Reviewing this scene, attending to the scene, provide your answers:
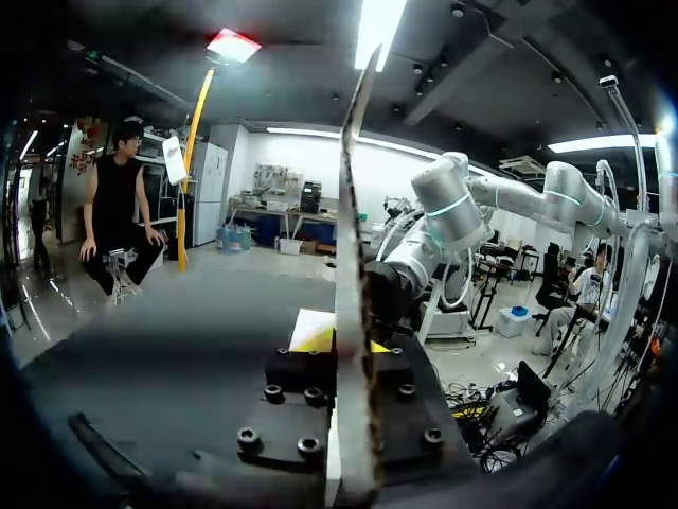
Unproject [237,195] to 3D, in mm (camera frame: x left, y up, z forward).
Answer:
(2247, 1162, 4431)

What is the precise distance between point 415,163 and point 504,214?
2.853m

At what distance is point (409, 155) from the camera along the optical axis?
4766mm

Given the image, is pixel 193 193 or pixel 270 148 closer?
pixel 193 193

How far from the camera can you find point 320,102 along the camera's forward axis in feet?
13.551

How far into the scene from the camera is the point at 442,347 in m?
1.641

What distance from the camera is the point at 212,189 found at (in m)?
3.698

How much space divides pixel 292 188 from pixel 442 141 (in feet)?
11.833

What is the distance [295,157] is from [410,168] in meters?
2.664

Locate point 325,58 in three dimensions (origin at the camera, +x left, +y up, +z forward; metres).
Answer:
(0.229, 2.886, 2.486)

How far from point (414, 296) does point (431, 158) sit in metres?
5.336

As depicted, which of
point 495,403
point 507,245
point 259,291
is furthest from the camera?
point 507,245

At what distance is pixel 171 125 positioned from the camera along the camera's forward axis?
3198mm

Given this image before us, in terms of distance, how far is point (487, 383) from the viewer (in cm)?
114.7

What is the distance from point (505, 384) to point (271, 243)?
4.354 metres

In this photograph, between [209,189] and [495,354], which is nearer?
[495,354]

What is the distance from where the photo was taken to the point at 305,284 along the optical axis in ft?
2.241

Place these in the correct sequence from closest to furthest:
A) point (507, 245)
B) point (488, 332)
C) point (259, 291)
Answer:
1. point (259, 291)
2. point (488, 332)
3. point (507, 245)

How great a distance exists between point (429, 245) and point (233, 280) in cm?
54.3

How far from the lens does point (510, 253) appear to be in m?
4.198

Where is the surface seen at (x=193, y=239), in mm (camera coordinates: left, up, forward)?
(2635, 174, 3379)

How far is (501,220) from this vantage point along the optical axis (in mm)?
4831

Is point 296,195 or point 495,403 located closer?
point 495,403
